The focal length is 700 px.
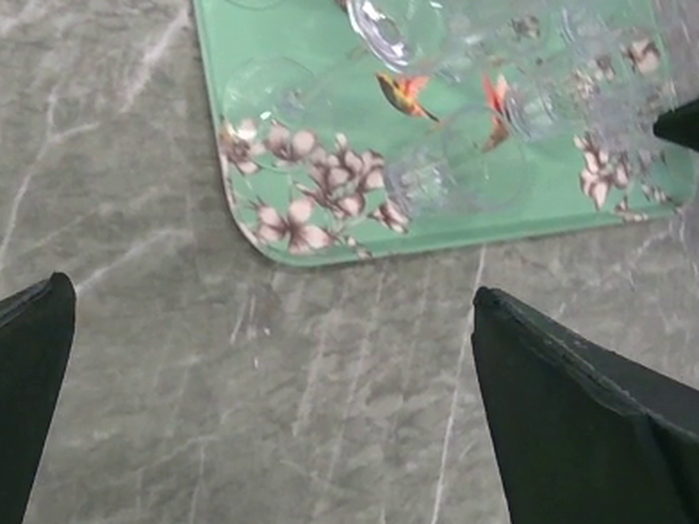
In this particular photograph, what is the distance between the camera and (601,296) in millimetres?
556

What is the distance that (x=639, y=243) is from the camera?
1.948 ft

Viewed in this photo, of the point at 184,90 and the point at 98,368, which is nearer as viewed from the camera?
the point at 98,368

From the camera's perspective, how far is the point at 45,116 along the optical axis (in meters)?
0.347

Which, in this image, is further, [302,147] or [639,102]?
[639,102]

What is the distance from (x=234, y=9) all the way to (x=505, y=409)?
0.350 m

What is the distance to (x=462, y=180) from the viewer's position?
1.610ft

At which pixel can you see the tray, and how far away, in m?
(263, 47), 0.420 m

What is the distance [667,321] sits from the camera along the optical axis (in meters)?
0.595

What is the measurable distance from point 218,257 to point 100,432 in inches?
4.33

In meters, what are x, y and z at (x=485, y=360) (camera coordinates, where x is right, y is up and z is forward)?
(0.027, -0.019, 0.143)

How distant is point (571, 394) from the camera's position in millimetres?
99

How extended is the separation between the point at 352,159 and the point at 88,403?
214 mm

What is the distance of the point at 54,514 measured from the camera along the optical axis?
1.057 ft

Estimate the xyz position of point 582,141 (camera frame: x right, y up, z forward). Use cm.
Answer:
(18.7, 9.7, 56.9)

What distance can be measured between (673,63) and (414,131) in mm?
345

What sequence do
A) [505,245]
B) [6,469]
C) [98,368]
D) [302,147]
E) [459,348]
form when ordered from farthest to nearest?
[505,245] → [459,348] → [302,147] → [98,368] → [6,469]

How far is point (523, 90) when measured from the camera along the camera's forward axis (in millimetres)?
541
